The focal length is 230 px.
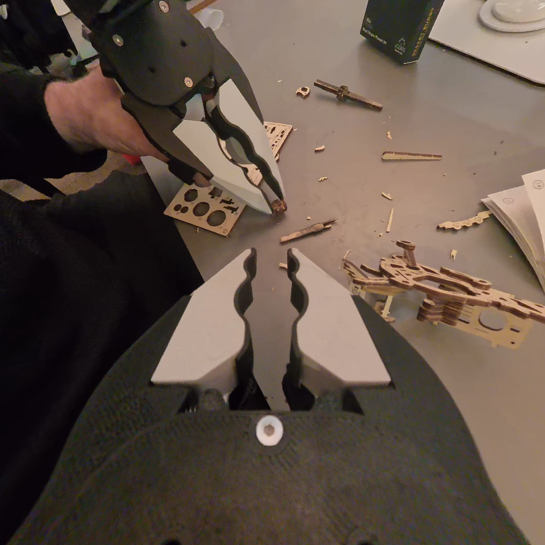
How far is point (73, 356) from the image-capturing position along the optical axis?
0.167 m

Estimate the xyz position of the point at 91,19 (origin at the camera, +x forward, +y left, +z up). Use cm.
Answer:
(13.9, 11.0, 15.4)

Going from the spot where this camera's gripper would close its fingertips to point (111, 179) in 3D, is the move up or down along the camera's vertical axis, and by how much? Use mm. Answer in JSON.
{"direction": "up", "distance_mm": 116}

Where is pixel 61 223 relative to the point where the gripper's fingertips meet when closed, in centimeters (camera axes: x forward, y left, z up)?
(13.7, 26.7, 4.7)

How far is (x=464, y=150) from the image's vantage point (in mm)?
221

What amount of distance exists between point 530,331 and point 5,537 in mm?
336

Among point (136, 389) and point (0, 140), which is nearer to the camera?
point (136, 389)

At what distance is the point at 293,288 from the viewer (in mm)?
109

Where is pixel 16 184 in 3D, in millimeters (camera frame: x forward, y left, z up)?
(1583, 1776, 610)

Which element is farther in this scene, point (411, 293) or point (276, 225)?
point (276, 225)

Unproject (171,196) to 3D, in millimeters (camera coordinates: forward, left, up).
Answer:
(281, 124, 93)

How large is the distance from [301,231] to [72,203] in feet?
1.032

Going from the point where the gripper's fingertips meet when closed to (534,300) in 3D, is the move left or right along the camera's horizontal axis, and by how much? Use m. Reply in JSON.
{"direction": "right", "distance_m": 0.189}

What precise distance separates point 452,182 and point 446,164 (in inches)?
0.85

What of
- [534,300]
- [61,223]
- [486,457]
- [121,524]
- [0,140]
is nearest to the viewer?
[121,524]

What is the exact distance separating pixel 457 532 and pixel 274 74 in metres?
0.441

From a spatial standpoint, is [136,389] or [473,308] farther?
[473,308]

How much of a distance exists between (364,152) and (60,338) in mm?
319

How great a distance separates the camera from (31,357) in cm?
14.6

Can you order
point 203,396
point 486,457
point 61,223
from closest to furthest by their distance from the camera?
point 203,396 < point 486,457 < point 61,223

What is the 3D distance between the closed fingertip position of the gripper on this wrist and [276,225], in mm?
89

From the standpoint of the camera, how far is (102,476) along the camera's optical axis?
1.68 inches

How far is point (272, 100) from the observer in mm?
310

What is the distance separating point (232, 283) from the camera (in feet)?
0.331

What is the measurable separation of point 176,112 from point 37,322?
17.8cm

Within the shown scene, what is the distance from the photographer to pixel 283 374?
0.182 meters

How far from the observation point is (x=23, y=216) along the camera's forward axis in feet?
0.607
